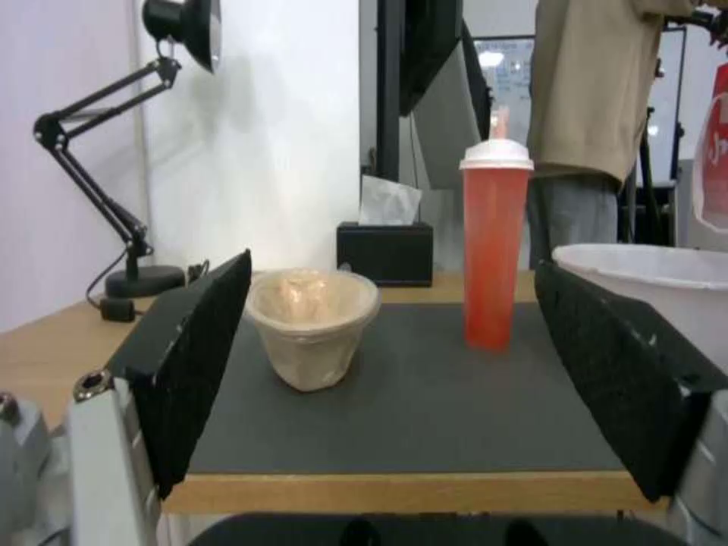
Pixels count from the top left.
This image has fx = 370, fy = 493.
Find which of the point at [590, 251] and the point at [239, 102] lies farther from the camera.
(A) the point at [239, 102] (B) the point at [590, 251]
A
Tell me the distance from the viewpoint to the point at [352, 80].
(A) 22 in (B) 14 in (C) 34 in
C
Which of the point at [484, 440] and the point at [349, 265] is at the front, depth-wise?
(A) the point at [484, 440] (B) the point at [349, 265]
A
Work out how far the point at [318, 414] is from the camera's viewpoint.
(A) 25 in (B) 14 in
B
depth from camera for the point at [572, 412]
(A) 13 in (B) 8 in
A
